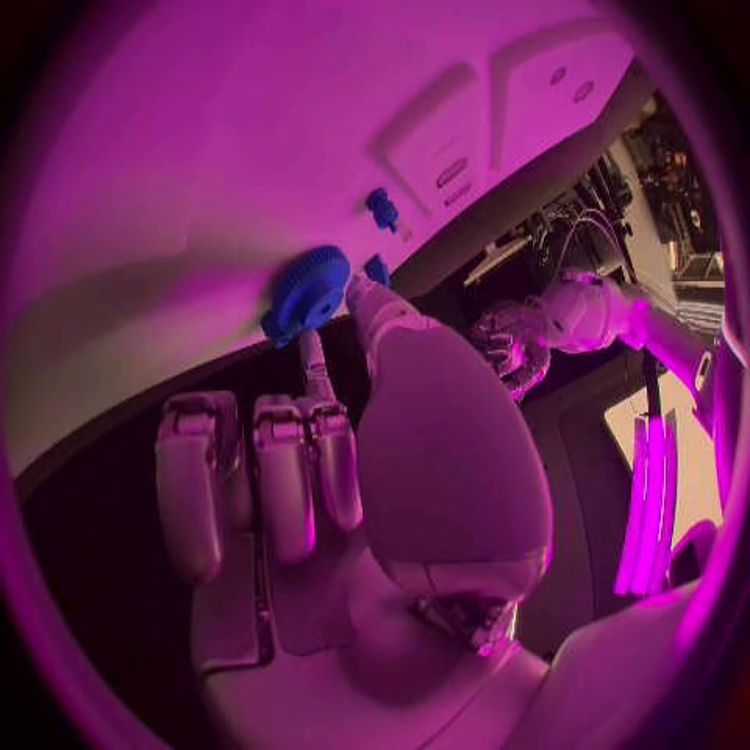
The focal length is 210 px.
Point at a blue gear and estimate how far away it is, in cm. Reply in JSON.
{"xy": [311, 289], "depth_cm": 13.1}
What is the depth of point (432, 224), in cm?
18.4
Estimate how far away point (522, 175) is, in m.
0.164
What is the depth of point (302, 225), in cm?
9.5
